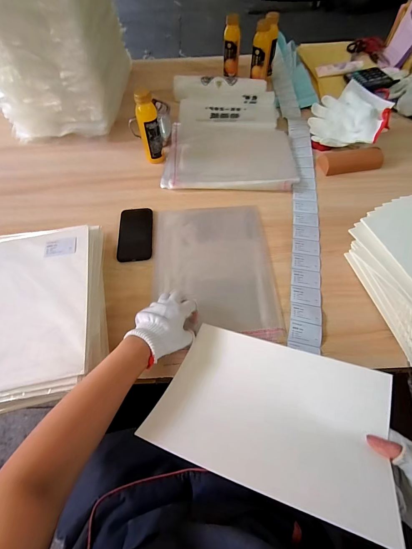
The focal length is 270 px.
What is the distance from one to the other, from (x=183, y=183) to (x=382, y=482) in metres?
0.671

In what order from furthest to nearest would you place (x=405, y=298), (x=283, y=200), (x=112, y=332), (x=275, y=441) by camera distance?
(x=283, y=200) > (x=112, y=332) > (x=405, y=298) > (x=275, y=441)

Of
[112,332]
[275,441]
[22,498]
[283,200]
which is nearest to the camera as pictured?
[22,498]

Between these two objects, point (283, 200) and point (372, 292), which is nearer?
point (372, 292)

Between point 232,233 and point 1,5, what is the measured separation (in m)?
0.683

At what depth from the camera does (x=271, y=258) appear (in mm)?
599

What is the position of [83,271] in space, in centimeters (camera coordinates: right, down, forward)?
(-22.1, -0.5, 49.3)

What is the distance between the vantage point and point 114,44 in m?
0.815

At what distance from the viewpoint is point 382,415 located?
1.159 ft

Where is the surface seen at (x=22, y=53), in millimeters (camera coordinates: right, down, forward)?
(-438, -527, 652)

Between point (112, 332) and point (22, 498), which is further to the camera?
point (112, 332)

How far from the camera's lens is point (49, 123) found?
2.606 feet

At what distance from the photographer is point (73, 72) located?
26.52 inches

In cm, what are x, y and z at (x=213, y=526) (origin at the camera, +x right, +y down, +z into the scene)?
(0.8, 27.9, 30.2)

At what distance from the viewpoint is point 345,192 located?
672 millimetres

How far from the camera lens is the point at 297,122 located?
80.2 cm

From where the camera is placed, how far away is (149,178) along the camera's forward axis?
0.739 m

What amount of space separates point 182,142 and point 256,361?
0.630m

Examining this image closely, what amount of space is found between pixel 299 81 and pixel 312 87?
0.057 meters

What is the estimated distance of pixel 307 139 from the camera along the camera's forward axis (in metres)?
0.771

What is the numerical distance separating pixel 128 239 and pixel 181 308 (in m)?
0.251

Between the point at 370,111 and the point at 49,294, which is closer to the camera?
the point at 49,294

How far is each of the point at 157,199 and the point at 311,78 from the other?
2.274 ft
